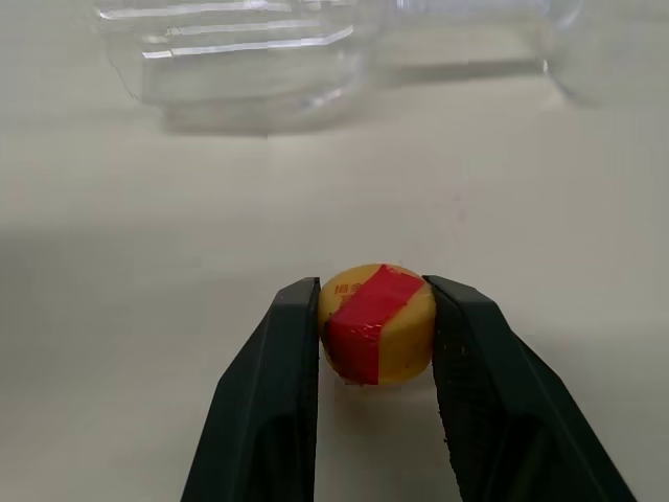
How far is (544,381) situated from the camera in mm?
64

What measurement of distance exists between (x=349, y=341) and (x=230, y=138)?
4.11 inches

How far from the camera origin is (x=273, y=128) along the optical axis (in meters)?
0.157

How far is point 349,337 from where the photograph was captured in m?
0.081

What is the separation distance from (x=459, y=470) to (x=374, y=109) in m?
0.127

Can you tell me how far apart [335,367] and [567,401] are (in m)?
0.044

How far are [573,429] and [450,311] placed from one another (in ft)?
0.091

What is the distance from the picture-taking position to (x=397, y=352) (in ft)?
0.272

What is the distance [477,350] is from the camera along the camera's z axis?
0.221ft

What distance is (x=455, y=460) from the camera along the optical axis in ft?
0.253

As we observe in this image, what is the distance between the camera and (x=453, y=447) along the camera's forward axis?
7.8 cm

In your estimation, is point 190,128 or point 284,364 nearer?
point 284,364

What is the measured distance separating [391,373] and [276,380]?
0.100ft

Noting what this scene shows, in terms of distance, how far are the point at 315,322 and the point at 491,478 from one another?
3.8cm

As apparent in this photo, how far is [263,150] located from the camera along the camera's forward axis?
0.500 feet

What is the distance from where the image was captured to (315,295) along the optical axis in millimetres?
87

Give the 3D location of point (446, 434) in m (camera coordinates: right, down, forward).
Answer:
(0.024, 0.037, 0.082)

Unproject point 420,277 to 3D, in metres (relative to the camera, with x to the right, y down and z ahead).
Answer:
(0.020, 0.006, 0.091)

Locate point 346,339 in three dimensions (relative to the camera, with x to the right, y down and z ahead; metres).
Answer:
(0.003, 0.017, 0.081)
